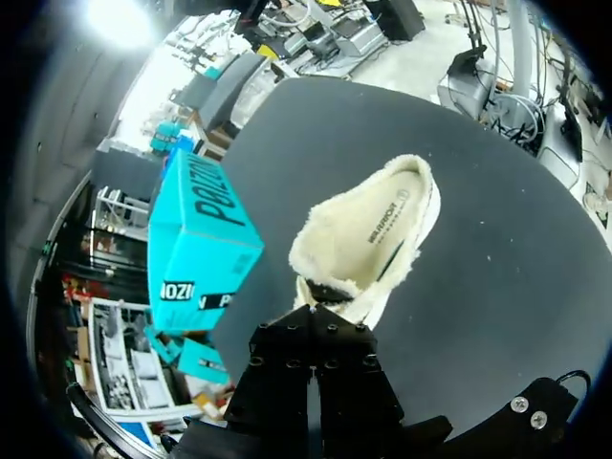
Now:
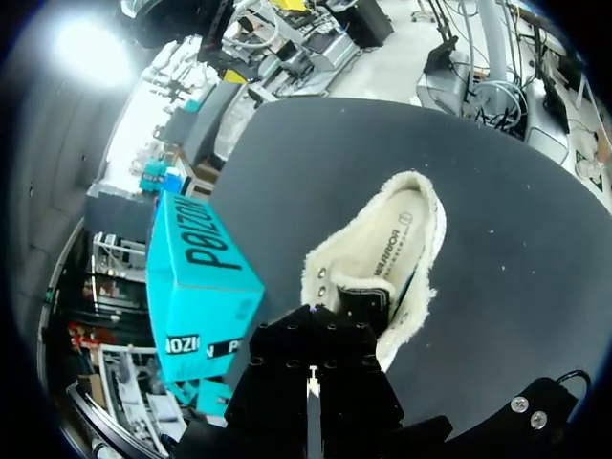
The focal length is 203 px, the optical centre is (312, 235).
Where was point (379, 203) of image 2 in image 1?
[381, 177]
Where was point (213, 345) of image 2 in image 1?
[206, 296]
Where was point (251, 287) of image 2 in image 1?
[251, 243]
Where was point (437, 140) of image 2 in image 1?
[444, 134]
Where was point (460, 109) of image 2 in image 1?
[477, 115]
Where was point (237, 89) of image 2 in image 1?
[260, 62]
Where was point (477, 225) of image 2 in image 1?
[469, 214]
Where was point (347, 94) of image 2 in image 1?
[369, 81]
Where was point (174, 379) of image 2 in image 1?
[163, 327]
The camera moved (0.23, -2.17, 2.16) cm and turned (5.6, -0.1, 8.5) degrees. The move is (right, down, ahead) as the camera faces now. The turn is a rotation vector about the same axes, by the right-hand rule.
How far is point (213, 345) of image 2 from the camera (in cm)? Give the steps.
Match in image 1: (206, 296)
Lens distortion: too large to triangulate
Depth ≈ 30.1 cm
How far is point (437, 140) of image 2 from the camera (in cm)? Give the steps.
Match in image 1: (444, 134)
Lens distortion: too large to triangulate
Depth ≈ 19.9 cm
